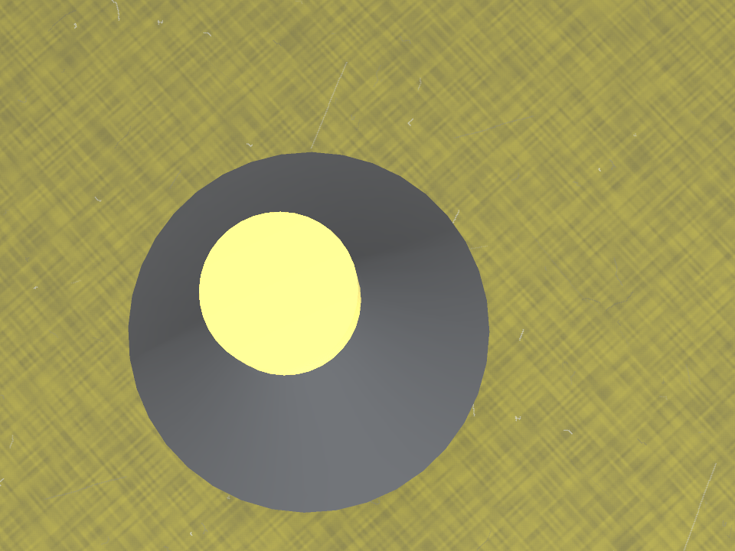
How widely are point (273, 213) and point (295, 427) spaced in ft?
0.189

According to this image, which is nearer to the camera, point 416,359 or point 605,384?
point 416,359

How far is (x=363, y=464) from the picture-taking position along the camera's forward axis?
323 mm

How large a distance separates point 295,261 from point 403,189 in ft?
0.262

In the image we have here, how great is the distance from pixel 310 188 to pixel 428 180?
0.267 m

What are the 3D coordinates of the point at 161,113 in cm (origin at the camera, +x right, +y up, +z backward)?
(-8.6, 6.8, -59.1)

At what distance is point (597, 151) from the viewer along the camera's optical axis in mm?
583

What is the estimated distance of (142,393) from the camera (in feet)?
1.118

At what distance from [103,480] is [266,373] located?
0.310 m

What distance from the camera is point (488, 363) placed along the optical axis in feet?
1.881

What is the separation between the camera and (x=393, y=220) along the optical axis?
1.054 ft

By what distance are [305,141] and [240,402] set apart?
0.298 m

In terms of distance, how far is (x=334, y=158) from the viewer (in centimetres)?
34.5

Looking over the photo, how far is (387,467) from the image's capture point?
32.9cm

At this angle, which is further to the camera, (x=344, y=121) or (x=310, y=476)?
(x=344, y=121)

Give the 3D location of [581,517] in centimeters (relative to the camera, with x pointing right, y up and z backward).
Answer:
(8.5, -9.7, -56.4)

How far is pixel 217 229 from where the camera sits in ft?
1.028

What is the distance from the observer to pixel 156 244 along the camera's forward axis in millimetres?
344

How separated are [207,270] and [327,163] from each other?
8.1cm

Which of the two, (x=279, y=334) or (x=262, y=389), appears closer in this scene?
(x=279, y=334)

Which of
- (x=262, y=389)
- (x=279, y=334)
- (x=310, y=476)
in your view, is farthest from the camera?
(x=310, y=476)

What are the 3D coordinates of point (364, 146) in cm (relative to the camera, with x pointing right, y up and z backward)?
(-0.1, 5.4, -58.7)

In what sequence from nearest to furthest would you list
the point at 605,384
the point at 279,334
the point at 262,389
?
the point at 279,334 → the point at 262,389 → the point at 605,384
